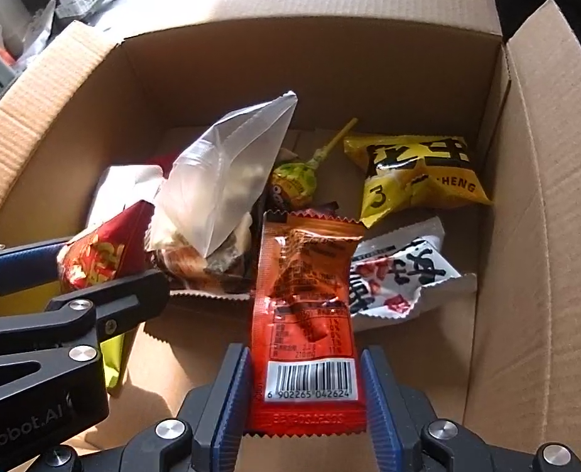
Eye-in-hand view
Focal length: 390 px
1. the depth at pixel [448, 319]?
It's 17.3 cm away.
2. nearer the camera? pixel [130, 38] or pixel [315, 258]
Looks like pixel [315, 258].
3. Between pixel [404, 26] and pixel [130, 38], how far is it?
It comes to 16.8 cm.
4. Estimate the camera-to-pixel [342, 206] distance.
Approximately 21.5 cm.
